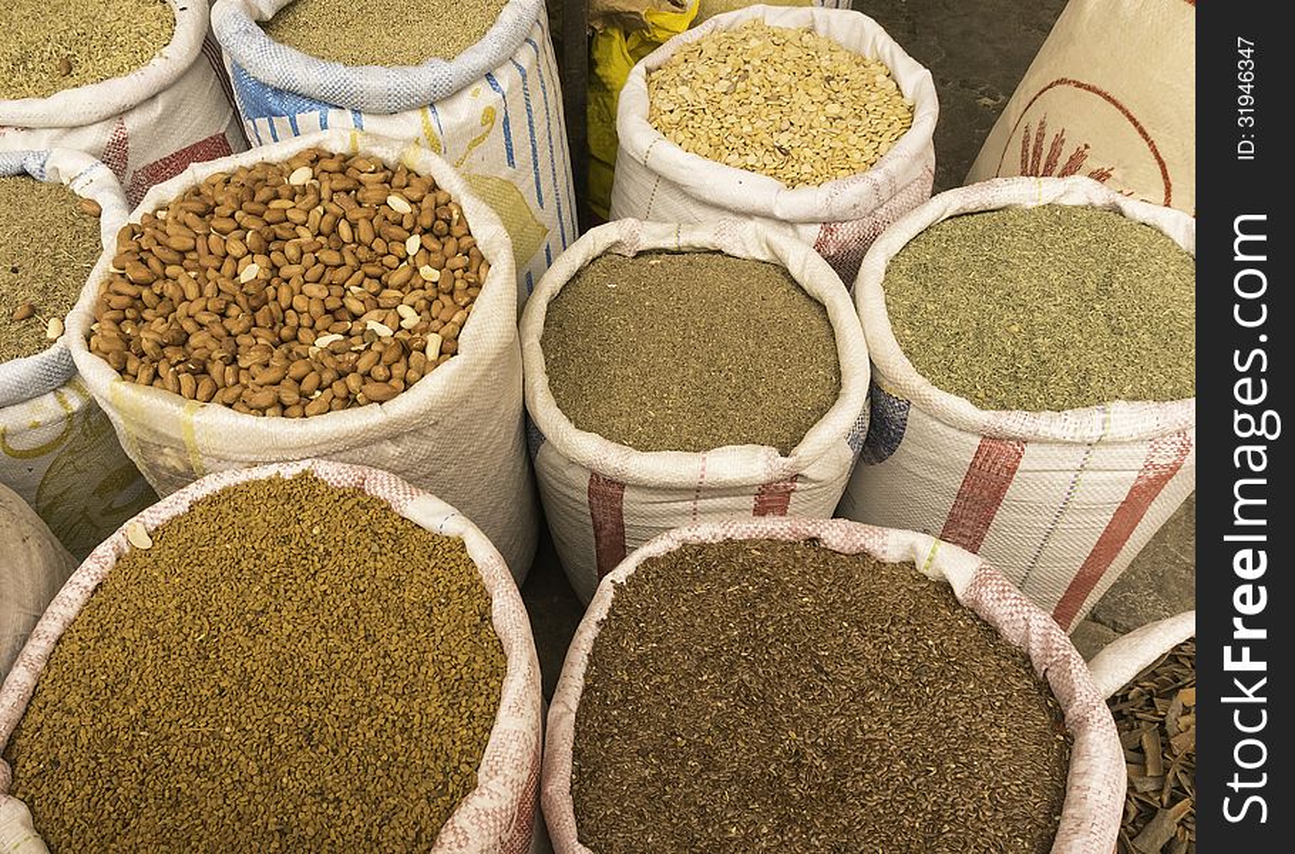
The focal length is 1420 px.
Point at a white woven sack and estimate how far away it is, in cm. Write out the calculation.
Pixel: (392, 434)
Endpoints: (71, 349), (520, 409)
Size in pixels = √((520 − 71)² + (409 − 349)²) = 453 px
Physical size ≈ 46.2 cm
Depth = focal length × physical size / size in pixels = 1420 × 46.2 / 453 = 144.8 cm
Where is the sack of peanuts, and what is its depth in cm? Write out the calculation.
Pixel: (316, 328)
Endpoints: (94, 272), (521, 379)
Size in pixels = √((521 − 94)² + (379 − 272)²) = 440 px
Physical size ≈ 45.4 cm
Depth = focal length × physical size / size in pixels = 1420 × 45.4 / 440 = 146.5 cm
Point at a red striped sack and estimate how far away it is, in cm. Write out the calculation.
Pixel: (1019, 460)
Endpoints: (929, 204), (1087, 609)
Size in pixels = √((1087 − 929)² + (609 − 204)²) = 435 px
Physical size ≈ 49.1 cm
Depth = focal length × physical size / size in pixels = 1420 × 49.1 / 435 = 160.3 cm
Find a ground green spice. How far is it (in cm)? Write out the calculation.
Pixel: (1045, 308)
Endpoints: (885, 296), (1193, 322)
Size in pixels = √((1193 − 885)² + (322 − 296)²) = 309 px
Physical size ≈ 35.0 cm
Depth = focal length × physical size / size in pixels = 1420 × 35.0 / 309 = 160.8 cm
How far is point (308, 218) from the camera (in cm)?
151.6
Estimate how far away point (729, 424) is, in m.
1.540
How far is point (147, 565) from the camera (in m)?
1.322
